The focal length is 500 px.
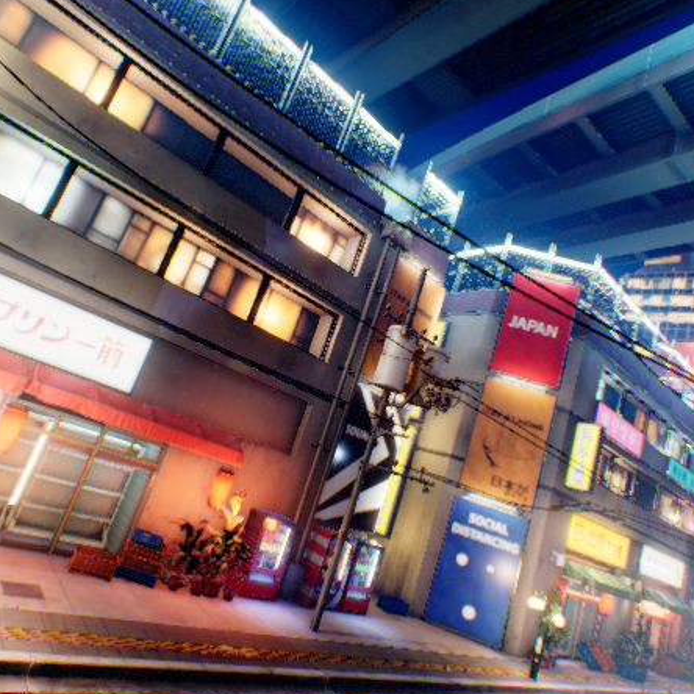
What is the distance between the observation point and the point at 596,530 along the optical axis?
21.3m

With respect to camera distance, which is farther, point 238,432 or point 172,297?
point 238,432

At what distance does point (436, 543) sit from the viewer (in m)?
18.5

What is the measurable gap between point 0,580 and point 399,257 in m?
13.6

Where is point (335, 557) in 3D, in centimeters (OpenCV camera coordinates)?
(-33, 529, 1271)

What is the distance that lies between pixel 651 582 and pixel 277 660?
23652 mm

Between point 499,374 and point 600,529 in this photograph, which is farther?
point 600,529

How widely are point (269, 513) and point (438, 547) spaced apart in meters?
7.62

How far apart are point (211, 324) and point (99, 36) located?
287 inches

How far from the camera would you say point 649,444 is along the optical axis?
2430 centimetres

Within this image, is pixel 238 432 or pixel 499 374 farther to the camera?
pixel 499 374

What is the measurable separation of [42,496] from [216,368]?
5.32 m

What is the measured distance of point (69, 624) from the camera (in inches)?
316

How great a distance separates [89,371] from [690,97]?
27.8 m

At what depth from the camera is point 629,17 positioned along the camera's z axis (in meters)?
22.2

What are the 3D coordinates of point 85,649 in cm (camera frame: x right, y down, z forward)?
(-398, 458, 744)

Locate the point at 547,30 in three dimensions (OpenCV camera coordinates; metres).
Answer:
(9.32, -14.82, 23.71)

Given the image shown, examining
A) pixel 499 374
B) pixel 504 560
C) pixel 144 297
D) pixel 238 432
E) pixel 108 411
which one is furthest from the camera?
pixel 499 374

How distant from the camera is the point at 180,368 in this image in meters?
12.8

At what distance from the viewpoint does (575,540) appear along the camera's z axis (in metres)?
20.2

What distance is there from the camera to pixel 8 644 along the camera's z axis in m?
6.80

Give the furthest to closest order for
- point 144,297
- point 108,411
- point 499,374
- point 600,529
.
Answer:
point 600,529 > point 499,374 > point 144,297 > point 108,411

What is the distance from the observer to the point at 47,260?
10.6 meters
